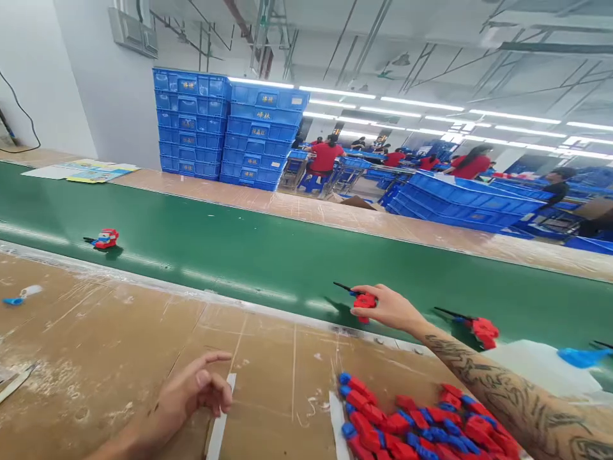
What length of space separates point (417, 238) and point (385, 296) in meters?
0.765

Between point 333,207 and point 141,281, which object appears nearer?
point 141,281

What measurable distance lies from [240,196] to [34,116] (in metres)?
3.883

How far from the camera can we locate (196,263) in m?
1.326

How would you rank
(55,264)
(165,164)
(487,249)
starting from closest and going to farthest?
(55,264), (165,164), (487,249)

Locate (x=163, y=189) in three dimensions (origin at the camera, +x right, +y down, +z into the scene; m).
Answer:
(-0.746, -0.286, 0.889)

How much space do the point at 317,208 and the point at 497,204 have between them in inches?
43.58

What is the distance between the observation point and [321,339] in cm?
44.6

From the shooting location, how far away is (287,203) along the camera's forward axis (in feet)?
3.739

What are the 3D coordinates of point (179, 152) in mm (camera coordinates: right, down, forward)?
(-804, -677, 1112)

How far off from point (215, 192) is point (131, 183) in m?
0.468

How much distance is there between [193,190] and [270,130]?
0.636m

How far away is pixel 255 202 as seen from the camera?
102.6 cm

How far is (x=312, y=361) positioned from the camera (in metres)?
0.400

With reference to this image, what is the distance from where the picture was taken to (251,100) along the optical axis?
102.5 cm

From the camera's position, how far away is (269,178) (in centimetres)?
134.2

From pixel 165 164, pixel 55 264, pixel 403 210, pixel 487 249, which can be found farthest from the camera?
pixel 403 210

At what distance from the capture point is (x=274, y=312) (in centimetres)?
46.7

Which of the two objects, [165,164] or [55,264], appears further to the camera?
[165,164]

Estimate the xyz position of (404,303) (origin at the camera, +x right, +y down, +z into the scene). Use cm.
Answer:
(18.2, 19.3, 48.0)

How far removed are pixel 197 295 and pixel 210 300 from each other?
0.120 ft

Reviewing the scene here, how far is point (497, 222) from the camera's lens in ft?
5.865

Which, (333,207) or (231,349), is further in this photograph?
(333,207)
